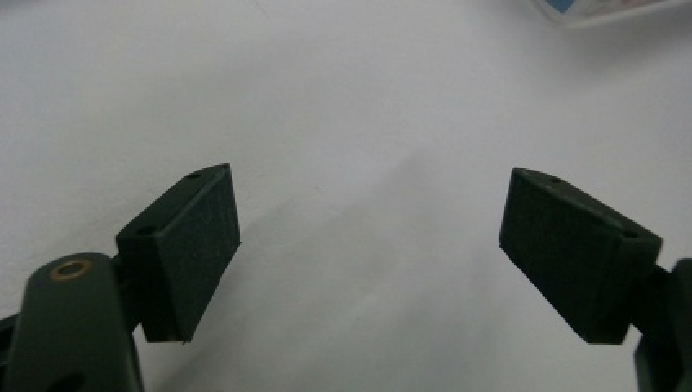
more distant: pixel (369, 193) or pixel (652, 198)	pixel (652, 198)
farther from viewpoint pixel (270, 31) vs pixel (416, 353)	pixel (270, 31)
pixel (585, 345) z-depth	12.9 cm
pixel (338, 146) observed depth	14.0 cm
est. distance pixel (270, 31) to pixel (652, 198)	18.8 cm
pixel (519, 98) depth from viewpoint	16.8 cm
